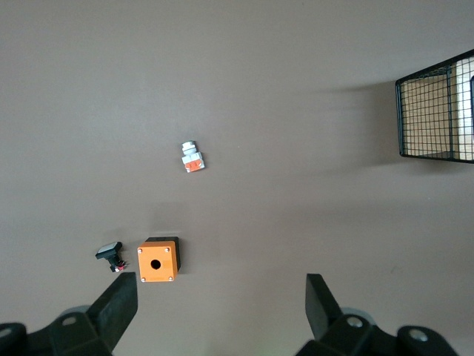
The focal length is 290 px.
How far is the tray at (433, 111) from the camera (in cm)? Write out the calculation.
Physical size ≈ 15.7 cm
Edges: (434, 65), (434, 159)
Size in the image = 159 − 65 = 94 px
Depth = focal length × physical size ÷ size in the image = 290 × 15.7 ÷ 94 = 48.4 cm
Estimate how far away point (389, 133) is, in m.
0.602
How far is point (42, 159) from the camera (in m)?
0.636
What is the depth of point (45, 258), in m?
0.670
